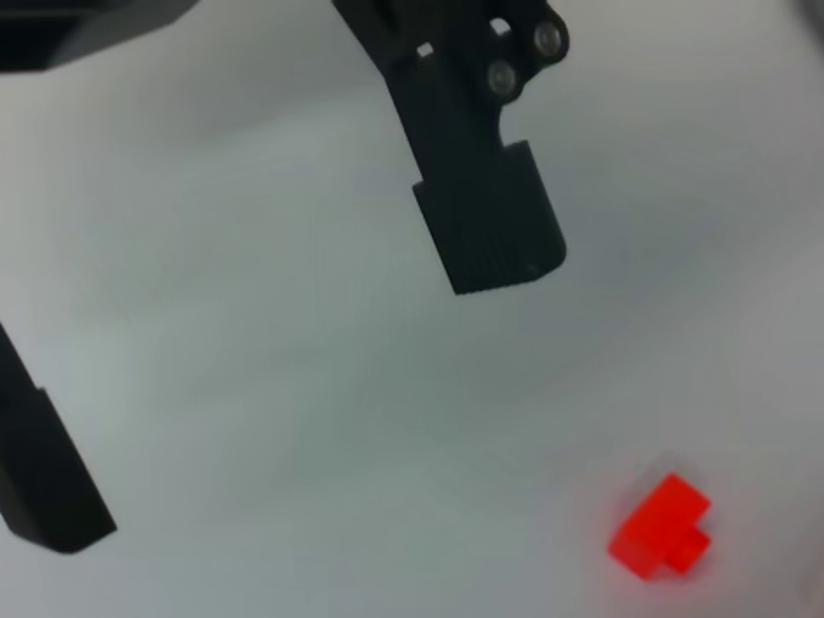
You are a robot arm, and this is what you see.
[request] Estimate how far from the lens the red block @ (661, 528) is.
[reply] Its depth is about 19.8 cm.
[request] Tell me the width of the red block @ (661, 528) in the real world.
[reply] About 2.0 cm.
